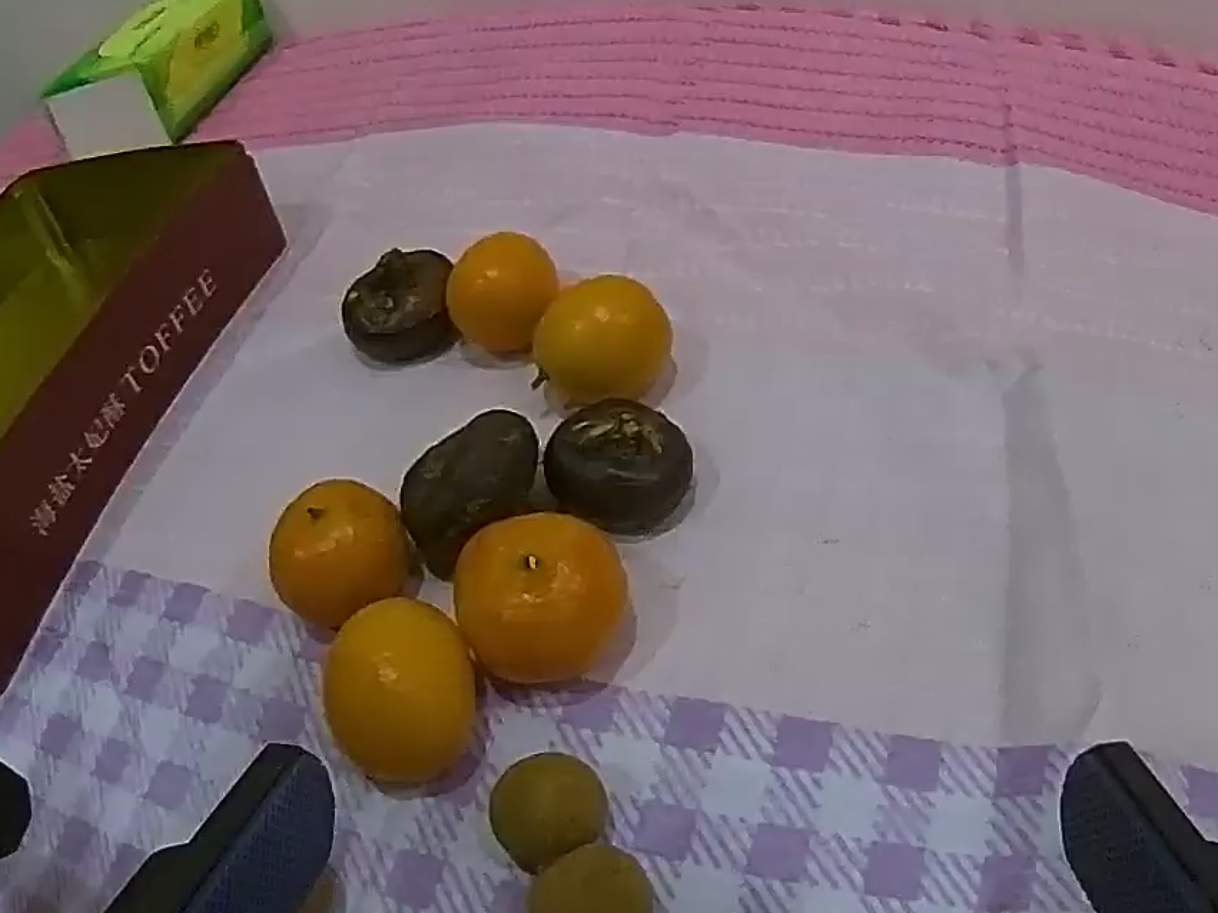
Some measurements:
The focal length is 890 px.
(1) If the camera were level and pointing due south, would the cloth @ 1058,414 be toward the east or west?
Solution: west
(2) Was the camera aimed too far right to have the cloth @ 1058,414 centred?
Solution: no
